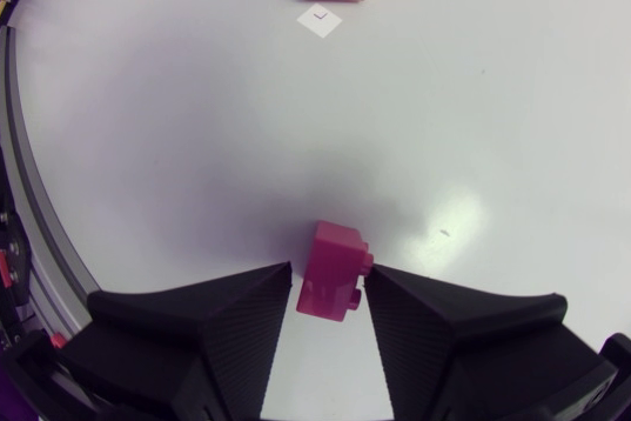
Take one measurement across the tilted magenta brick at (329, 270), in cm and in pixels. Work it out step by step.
Real size ≈ 1.9 cm
Edges: (307, 265), (357, 278)
Size in the image = √((357 - 307)² + (278 - 265)²) = 52 px
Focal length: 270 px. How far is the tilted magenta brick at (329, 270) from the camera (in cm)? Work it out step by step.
Depth = focal length · real size / size in the image = 270 · 1.9 / 52 = 9.9 cm
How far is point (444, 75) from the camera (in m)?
0.115
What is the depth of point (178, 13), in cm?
11.1
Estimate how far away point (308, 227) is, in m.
0.124
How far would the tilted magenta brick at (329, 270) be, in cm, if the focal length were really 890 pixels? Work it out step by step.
Depth = focal length · real size / size in the image = 890 · 1.9 / 52 = 32.5 cm
